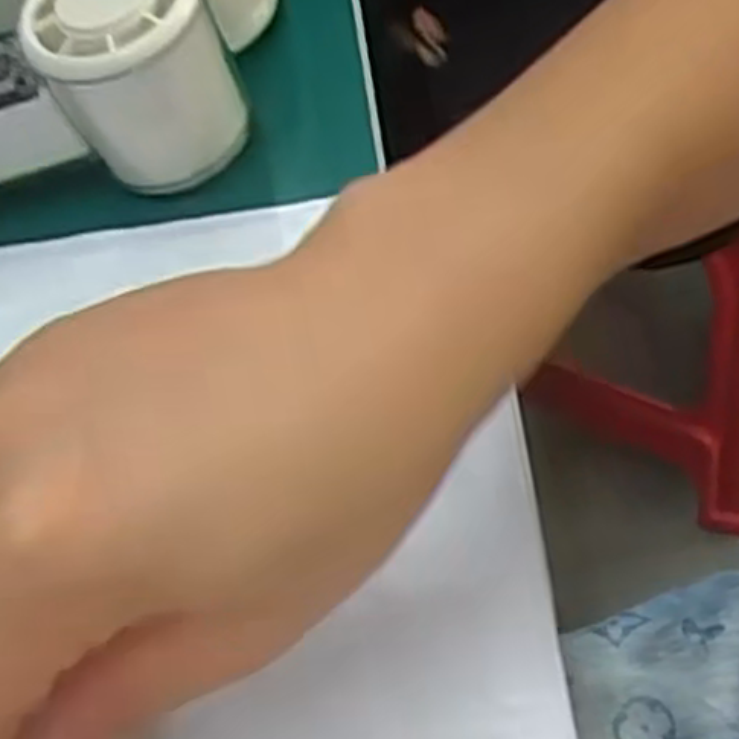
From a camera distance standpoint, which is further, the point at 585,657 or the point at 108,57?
the point at 585,657

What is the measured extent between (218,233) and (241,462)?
0.664 ft

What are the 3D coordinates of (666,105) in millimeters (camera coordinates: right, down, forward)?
(63, -55, 240)

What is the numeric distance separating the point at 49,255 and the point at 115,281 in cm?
2.4

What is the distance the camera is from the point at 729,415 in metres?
0.985

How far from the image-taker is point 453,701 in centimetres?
26.8

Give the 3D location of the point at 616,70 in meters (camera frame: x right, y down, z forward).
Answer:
(0.053, -0.063, 0.242)

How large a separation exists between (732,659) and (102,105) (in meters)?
0.286

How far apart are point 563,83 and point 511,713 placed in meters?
0.148

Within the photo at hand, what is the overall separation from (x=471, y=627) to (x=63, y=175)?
0.690 feet

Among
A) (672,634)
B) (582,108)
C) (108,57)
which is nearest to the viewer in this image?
(582,108)

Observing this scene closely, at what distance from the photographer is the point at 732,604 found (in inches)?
15.54

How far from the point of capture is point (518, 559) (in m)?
0.280

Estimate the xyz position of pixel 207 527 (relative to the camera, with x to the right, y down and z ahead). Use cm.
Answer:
(-2.6, 2.6, 18.1)

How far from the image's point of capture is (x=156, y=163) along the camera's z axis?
384mm

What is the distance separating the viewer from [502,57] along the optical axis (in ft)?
2.122

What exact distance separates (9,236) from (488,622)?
212 millimetres

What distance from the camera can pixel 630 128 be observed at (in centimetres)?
23.4

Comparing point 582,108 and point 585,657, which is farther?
point 585,657

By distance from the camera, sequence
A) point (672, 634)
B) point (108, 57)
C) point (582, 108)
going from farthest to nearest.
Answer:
1. point (672, 634)
2. point (108, 57)
3. point (582, 108)

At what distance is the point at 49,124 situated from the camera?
0.372m

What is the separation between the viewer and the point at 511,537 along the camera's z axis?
28.2 cm
